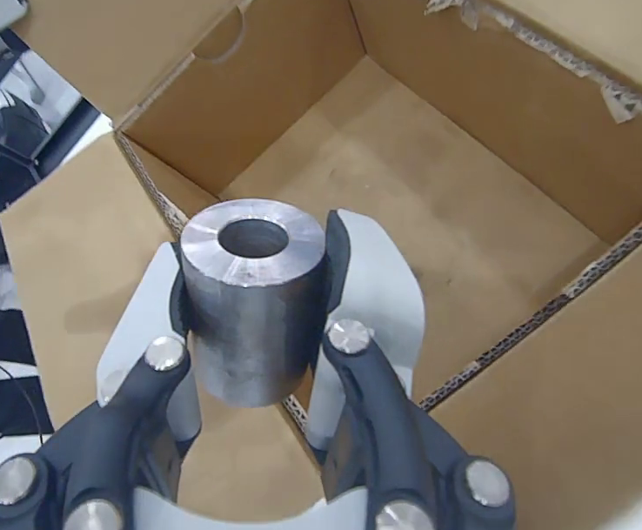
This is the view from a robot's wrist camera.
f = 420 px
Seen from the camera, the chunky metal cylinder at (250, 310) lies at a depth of 10.0 cm.
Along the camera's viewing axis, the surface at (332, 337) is 8.5 cm out.
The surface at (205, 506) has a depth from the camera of 22.4 cm.
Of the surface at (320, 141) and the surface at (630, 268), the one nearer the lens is the surface at (630, 268).
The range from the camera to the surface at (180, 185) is 36.7 cm.
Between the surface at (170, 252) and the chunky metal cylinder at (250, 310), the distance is 2.8 cm.
